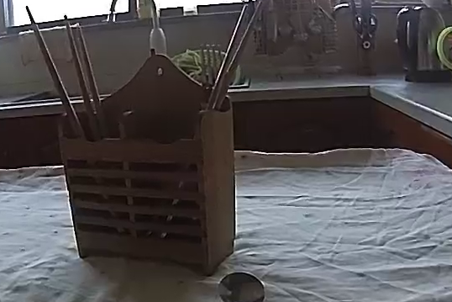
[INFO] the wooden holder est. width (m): 0.159
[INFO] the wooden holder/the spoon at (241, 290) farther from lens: wooden holder
